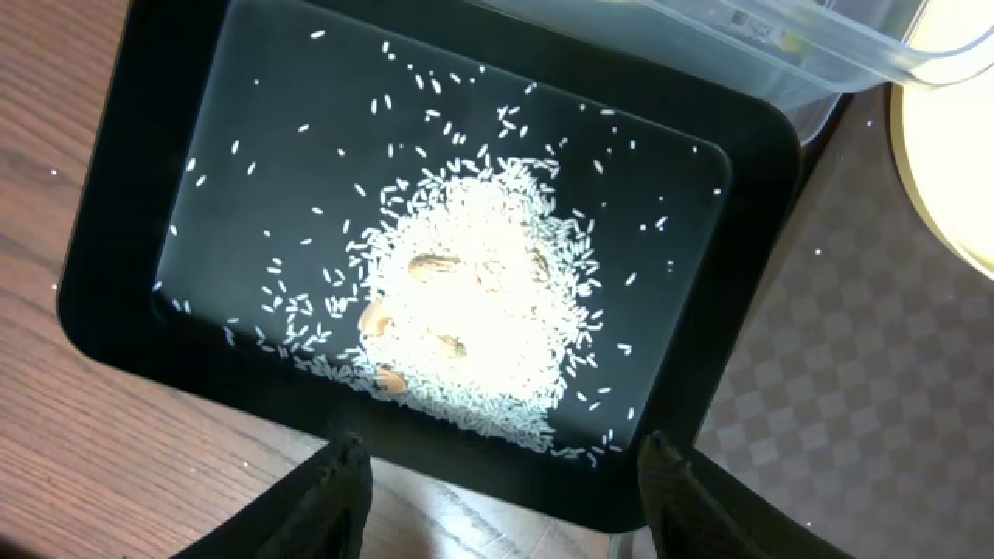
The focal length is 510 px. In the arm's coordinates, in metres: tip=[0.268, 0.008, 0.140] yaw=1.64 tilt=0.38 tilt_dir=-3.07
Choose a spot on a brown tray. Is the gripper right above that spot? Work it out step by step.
Brown tray: pixel (870, 342)
Going straight down, the gripper lands at: (499, 328)
Gap right in the picture ≈ 0.177 m
Gap up in the picture ≈ -0.005 m
Picture right, in the arm's axes = (cos(yaw), sin(yaw)) = (cos(1.64), sin(1.64)) = (-0.069, 0.998)
Picture up, in the arm's axes = (-sin(yaw), cos(yaw)) = (-0.998, -0.069)
Move = gap right × picture right + gap up × picture up = 0.177 × (-0.069, 0.998) + (-0.005) × (-0.998, -0.069) = (-0.007, 0.177) m
New position = tip + move = (0.268, 0.008) + (-0.007, 0.177) = (0.261, 0.185) m
Length of the move = √((-0.007)² + 0.177²) = 0.177 m
Lined up (within 0.02 m)? 0.177 ≥ 0.02, so no
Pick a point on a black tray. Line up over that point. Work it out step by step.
Black tray: pixel (140, 202)
Going straight down, the gripper lands at: (499, 328)
Gap right in the picture ≈ -0.164 m
Gap up in the picture ≈ 0.058 m
Picture right, in the arm's axes = (cos(yaw), sin(yaw)) = (cos(1.64), sin(1.64)) = (-0.069, 0.998)
Picture up, in the arm's axes = (-sin(yaw), cos(yaw)) = (-0.998, -0.069)
Move = gap right × picture right + gap up × picture up = -0.164 × (-0.069, 0.998) + 0.058 × (-0.998, -0.069) = (-0.047, -0.168) m
New position = tip + move = (0.268, 0.008) + (-0.047, -0.168) = (0.221, -0.160) m
Length of the move = √((-0.047)² + (-0.168)²) = 0.174 m
Lined up before the move (within 0.02 m)? 0.174 ≥ 0.02, so no
